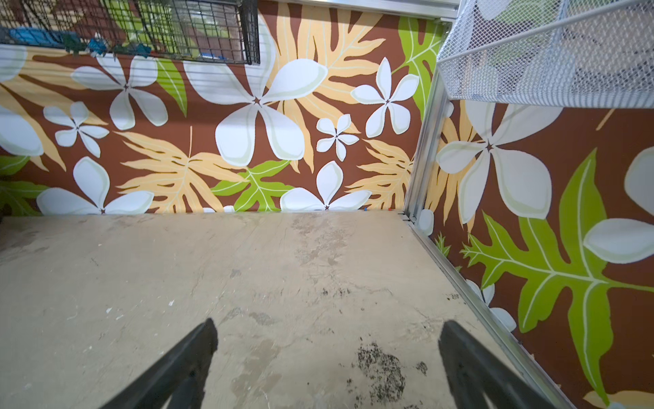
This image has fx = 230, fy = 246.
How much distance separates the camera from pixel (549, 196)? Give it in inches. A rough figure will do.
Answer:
About 12 inches from the camera.
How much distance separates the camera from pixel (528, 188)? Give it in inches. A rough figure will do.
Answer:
About 13 inches from the camera.
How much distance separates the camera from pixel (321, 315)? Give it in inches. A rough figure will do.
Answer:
About 12 inches from the camera.
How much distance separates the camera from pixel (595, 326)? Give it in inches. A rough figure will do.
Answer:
About 10 inches from the camera.
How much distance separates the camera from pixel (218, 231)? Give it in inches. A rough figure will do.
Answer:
About 18 inches from the camera.
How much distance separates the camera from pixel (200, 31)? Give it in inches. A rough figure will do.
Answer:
About 15 inches from the camera.
